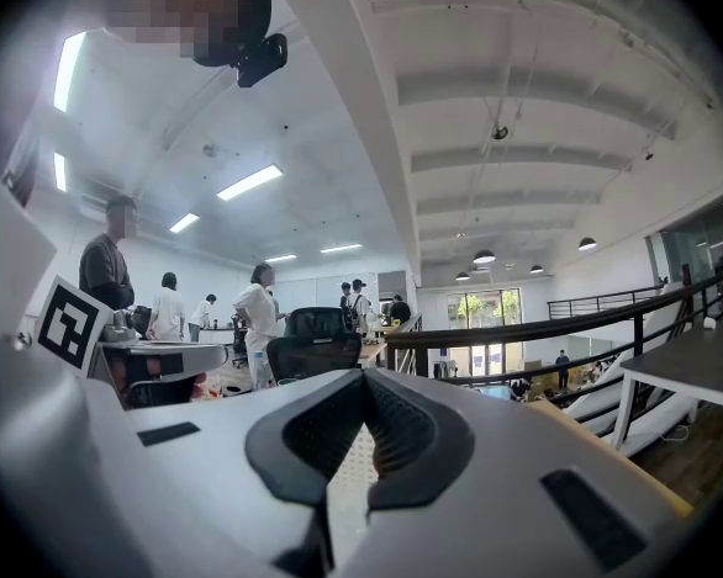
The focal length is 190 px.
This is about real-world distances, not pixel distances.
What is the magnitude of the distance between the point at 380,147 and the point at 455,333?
1.18 m

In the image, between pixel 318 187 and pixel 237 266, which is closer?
pixel 318 187

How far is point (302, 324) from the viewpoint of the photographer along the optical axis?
91.2cm

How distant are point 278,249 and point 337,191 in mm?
3953

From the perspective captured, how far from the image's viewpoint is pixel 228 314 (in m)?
5.46

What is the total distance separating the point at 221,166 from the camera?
2.53 metres

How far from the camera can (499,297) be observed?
549.3 cm

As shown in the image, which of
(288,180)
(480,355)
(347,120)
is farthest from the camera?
(480,355)

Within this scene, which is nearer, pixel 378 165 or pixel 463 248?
pixel 378 165

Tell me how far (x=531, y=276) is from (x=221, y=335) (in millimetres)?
10125

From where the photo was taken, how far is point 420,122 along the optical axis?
6.744 feet

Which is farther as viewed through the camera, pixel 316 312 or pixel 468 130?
pixel 468 130

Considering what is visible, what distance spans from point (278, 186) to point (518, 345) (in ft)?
31.55

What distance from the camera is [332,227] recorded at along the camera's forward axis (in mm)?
5362

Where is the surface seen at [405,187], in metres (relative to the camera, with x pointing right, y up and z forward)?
(0.373, 0.863, 1.452)

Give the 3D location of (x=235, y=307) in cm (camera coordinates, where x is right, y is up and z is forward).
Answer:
(-119.8, -18.5, 159.2)

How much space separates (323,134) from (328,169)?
0.78m

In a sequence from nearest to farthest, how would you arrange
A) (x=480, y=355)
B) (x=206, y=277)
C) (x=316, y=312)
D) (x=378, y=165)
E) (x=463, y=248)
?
(x=316, y=312)
(x=378, y=165)
(x=206, y=277)
(x=463, y=248)
(x=480, y=355)

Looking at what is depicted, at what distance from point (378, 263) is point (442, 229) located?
2193 mm

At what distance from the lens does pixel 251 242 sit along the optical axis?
235.35 inches

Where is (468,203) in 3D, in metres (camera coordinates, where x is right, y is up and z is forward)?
(2.537, 2.008, 3.839)

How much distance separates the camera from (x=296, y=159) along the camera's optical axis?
8.857ft

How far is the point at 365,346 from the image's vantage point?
6.383 feet
